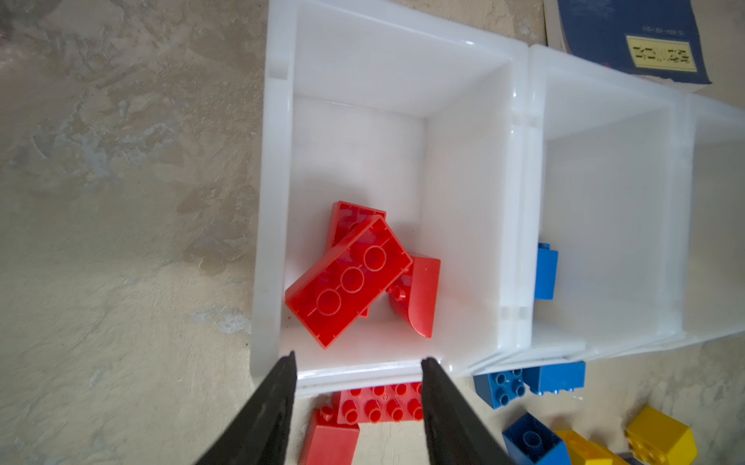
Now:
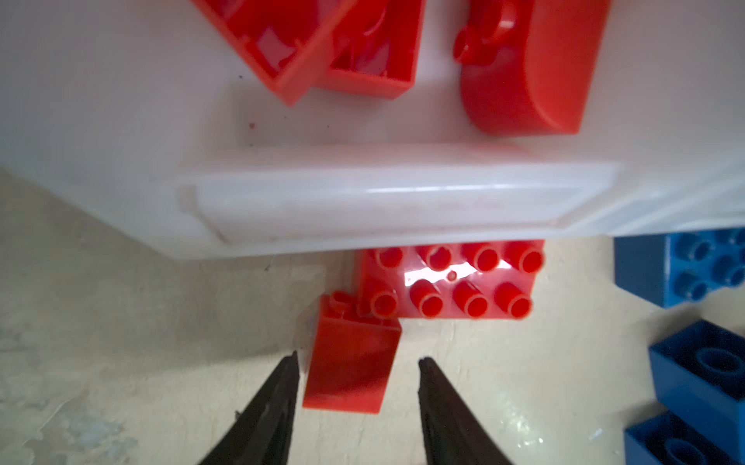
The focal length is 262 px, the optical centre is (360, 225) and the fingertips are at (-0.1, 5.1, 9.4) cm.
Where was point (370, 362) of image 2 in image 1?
[342, 452]
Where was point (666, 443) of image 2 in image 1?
out of view
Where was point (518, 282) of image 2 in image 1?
[418, 399]
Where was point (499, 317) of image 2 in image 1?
[409, 419]
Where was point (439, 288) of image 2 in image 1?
[379, 404]
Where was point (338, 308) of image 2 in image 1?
[325, 417]
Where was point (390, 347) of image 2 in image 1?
[353, 441]
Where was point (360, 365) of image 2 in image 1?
[336, 454]
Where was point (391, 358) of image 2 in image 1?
[353, 449]
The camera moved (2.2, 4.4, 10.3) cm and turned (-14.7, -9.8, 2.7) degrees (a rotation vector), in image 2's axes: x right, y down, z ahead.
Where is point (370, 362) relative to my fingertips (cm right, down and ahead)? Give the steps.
In image 1: (342, 452)
Lens distortion: small
Without the rotation = (342, 452) rotated by (14.7, 9.8, -2.7) degrees = (394, 354)
Parallax in x = 394 - 370 = 24 px
Pixels from centre = 394 - 360 = 34 px
Depth = (focal length * move right - pixels from centre * move ahead) / parallax = (262 * 2.2 - 34 * 10.3) / 24 = (576.4 - 350.2) / 24 = 226.2 / 24 = 9.4 cm
Right of the camera: about 0.4 cm
Down from the camera: about 4.6 cm
Offset = (right, down, depth) - fingertips = (0.4, 4.6, 9.4) - (-0.1, 5.1, 9.4) = (0.5, -0.5, 0.0) cm
Is that point where the fingertips would close? yes
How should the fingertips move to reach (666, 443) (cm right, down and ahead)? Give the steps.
In image 1: out of view, so can't triangulate
Depth: about 13.9 cm
Right of the camera: about 16.3 cm
Down from the camera: about 10.8 cm
Offset = (right, down, depth) - fingertips = (16.3, 10.8, 13.9) - (-0.1, 5.1, 9.4) = (16.4, 5.7, 4.5) cm
Is that point where the fingertips would close? no
